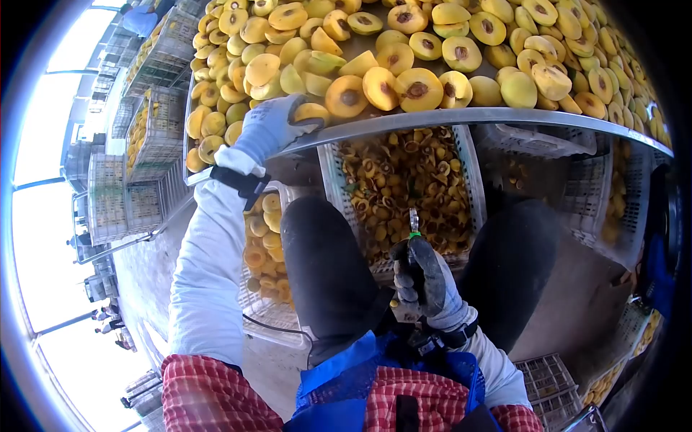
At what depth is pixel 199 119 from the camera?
15.91 inches

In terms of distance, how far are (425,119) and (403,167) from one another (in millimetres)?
303

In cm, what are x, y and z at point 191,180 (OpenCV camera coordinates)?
(-38.4, -11.0, 45.3)

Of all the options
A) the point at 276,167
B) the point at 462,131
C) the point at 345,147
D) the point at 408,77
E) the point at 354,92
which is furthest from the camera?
the point at 276,167

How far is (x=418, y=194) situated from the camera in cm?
54.9

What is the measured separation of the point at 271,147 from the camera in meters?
0.283

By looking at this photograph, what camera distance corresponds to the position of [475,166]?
39.6 cm

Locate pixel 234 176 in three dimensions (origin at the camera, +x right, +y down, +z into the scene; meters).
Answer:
(-0.142, -0.061, 0.257)

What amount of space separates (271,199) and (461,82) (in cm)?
57.9

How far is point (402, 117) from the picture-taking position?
0.277 meters

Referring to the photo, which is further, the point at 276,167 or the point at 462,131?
the point at 276,167

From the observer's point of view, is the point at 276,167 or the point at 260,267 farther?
the point at 276,167

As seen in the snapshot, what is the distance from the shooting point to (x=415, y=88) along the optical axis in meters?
0.274

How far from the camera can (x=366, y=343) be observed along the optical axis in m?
0.276

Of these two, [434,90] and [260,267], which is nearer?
[434,90]

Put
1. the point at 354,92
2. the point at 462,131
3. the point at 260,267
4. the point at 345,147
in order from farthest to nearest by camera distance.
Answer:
the point at 260,267
the point at 345,147
the point at 462,131
the point at 354,92

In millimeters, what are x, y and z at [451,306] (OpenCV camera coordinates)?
(142, 108, 252)

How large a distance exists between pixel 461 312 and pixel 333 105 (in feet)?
1.160

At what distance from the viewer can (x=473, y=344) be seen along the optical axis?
0.241 meters

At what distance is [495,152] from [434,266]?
58.1 centimetres

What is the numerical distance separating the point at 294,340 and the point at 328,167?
0.546 m

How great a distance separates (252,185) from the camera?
299 millimetres

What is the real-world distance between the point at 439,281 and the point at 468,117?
224mm
